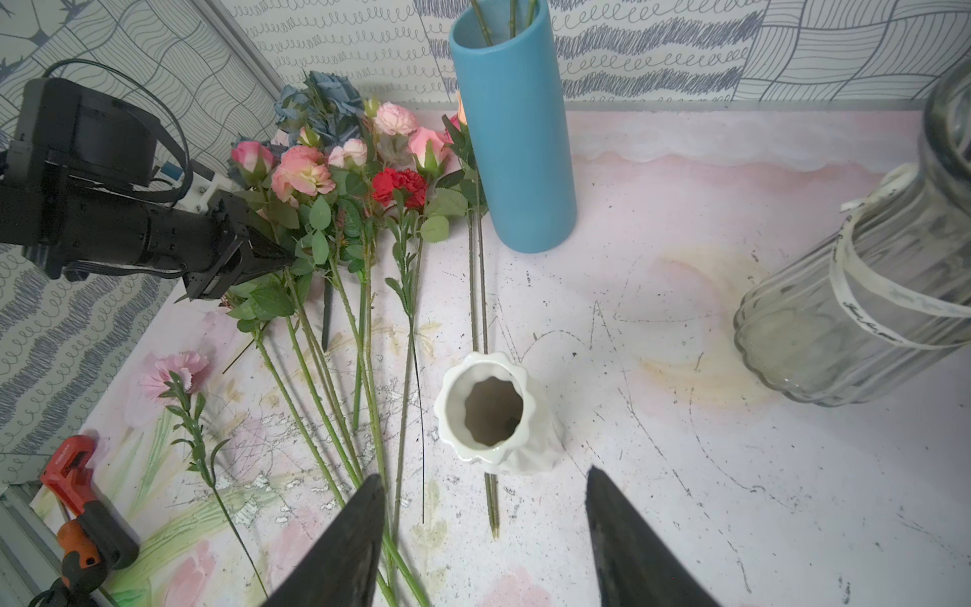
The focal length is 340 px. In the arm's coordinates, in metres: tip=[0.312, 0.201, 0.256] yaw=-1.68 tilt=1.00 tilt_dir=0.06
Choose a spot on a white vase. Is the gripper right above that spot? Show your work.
White vase: pixel (514, 453)
Spot straight below the gripper: (551, 500)
Offset right in the image ≈ -0.003 m
Offset up in the image ≈ 0.016 m
Image right, in the arm's axes = (cos(yaw), sin(yaw)) = (cos(-1.68), sin(-1.68)) = (-0.109, -0.994)
Image up, in the arm's axes = (-sin(yaw), cos(yaw)) = (0.994, -0.109)
Move = offset right * image right + offset up * image up = -0.003 * (-0.109, -0.994) + 0.016 * (0.994, -0.109) = (0.016, 0.001) m
New position = tip + move = (0.312, 0.201) + (0.016, 0.001) = (0.328, 0.202) m
Distance to move = sqrt(0.016^2 + 0.001^2) = 0.016 m
Lined up (within 0.02 m)? 0.016 < 0.02, so yes
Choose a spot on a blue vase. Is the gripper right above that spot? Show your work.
Blue vase: pixel (507, 74)
Spot straight below the gripper: (551, 500)
Offset right in the image ≈ 0.008 m, ignoring height (the point only appears left of the landing spot because of the viewpoint)
Offset up in the image ≈ 0.235 m
Image right, in the arm's axes = (cos(yaw), sin(yaw)) = (cos(-1.68), sin(-1.68)) = (-0.109, -0.994)
Image up, in the arm's axes = (-sin(yaw), cos(yaw)) = (0.994, -0.109)
Move = offset right * image right + offset up * image up = 0.008 * (-0.109, -0.994) + 0.235 * (0.994, -0.109) = (0.233, -0.034) m
New position = tip + move = (0.312, 0.201) + (0.233, -0.034) = (0.545, 0.167) m
Distance to move = sqrt(0.233^2 + (-0.034)^2) = 0.235 m
Lined up (within 0.02 m)? 0.235 >= 0.02, so no
